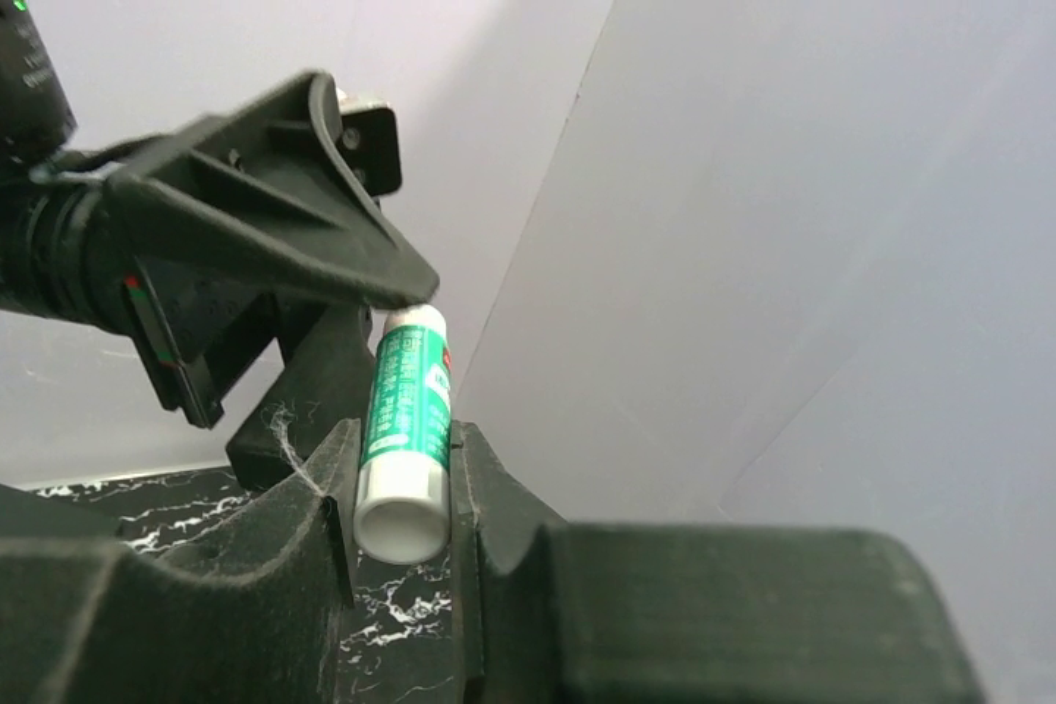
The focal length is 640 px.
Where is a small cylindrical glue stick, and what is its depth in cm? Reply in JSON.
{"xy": [402, 475], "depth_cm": 12.1}
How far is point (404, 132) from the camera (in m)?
0.689
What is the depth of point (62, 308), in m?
0.226
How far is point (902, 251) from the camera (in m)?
0.502
